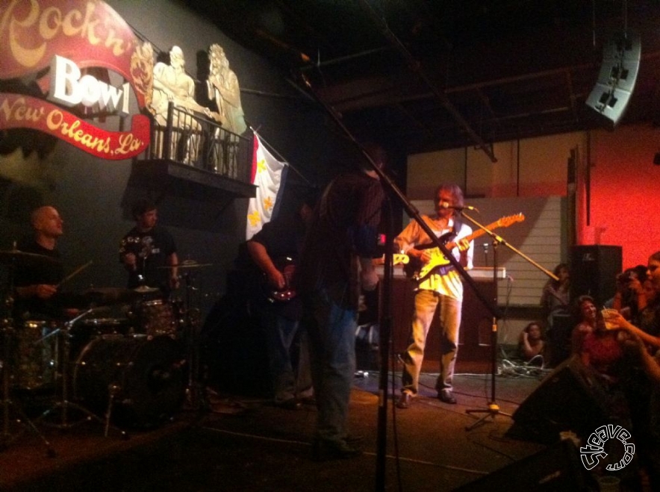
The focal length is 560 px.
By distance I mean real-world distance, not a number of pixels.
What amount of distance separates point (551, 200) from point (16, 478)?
29.7 feet

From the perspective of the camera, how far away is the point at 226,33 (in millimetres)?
6848

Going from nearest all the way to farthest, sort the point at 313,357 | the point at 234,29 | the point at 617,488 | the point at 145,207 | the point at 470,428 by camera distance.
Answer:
1. the point at 617,488
2. the point at 313,357
3. the point at 470,428
4. the point at 145,207
5. the point at 234,29

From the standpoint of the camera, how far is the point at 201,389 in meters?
4.50

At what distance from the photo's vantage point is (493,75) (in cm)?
672

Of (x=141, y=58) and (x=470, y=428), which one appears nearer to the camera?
(x=470, y=428)

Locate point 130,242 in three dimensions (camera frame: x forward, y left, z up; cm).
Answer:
(480, 170, 3)

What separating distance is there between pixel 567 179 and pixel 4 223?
8649 millimetres

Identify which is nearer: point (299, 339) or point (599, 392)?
point (599, 392)

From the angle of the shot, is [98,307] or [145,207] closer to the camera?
[98,307]

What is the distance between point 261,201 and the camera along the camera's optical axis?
718 cm

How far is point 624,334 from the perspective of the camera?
13.6ft

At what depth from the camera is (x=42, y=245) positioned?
4148 millimetres

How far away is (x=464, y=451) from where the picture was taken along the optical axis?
352 centimetres

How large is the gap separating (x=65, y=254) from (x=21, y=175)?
2.39ft

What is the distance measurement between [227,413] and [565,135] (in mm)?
8189

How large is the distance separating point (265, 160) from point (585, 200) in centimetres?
586

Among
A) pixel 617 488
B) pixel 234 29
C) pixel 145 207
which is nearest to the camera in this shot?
pixel 617 488

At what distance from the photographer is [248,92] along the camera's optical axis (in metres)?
7.19

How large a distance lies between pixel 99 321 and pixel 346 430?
1.91 metres

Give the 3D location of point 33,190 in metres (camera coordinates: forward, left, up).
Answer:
(4.47, 2.35, 0.44)

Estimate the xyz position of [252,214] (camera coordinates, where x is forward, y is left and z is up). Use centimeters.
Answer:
(711, 97, 40)

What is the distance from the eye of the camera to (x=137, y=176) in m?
5.36
